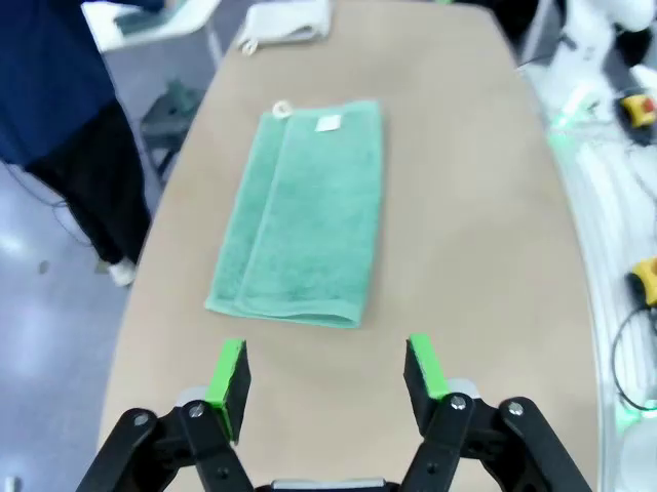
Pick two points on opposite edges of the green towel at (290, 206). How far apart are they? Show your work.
Real size ≈ 19.5 cm
Opposite edges: (237, 197), (378, 221)
Size in the image = sqrt((378 - 237)^2 + (221 - 197)^2) = 143 px
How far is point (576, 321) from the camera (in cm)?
38.3
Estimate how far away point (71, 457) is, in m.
1.10
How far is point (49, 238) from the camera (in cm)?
161.4
